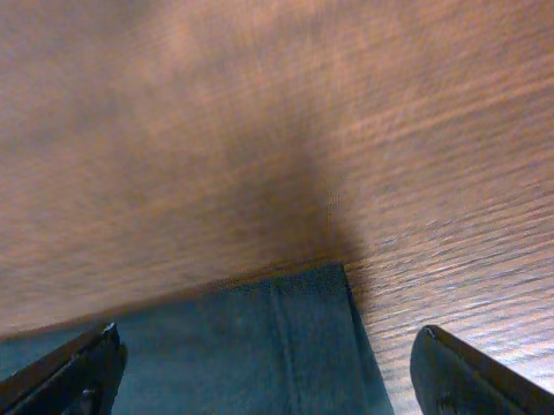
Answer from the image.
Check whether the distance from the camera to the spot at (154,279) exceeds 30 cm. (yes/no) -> no
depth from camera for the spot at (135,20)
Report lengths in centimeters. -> 13.6 cm
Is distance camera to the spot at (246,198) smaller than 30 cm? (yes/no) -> yes
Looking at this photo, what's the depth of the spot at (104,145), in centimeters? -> 13.4 cm
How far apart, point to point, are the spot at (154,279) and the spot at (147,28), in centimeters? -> 9.1 cm
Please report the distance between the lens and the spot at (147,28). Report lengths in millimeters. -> 135 mm
